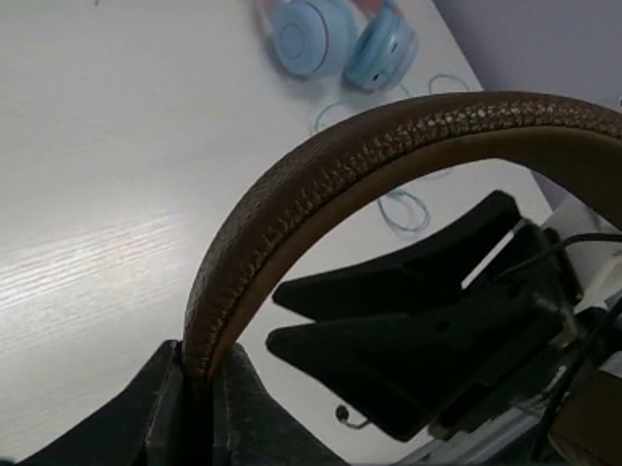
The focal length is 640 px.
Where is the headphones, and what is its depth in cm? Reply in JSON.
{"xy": [316, 41], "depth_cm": 61.4}
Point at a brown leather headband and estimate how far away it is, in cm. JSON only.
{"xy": [608, 160], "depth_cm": 13.0}
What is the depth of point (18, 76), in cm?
54.2
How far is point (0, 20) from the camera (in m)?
0.555
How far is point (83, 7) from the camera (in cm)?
59.4
